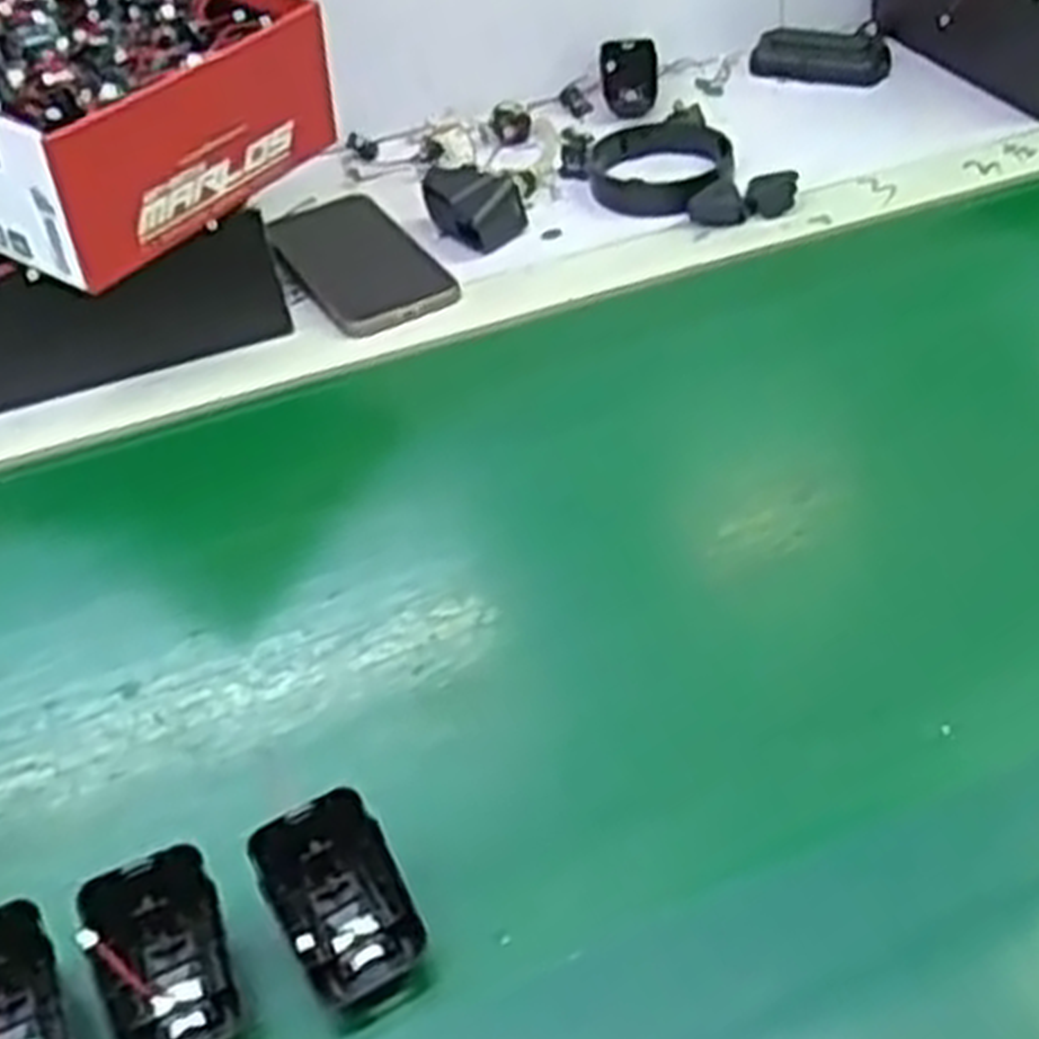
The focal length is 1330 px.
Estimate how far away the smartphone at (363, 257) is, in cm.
84.0
